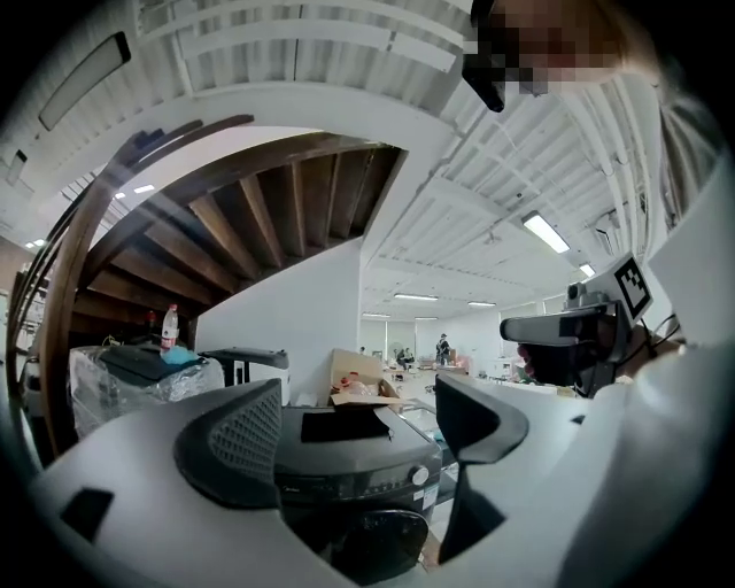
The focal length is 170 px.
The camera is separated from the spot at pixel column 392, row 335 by 6.14 metres.
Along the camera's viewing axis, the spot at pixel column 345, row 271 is 2.01 metres out.
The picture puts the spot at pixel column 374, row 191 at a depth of 1.48 metres.
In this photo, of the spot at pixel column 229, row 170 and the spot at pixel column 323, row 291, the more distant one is the spot at pixel column 323, row 291.
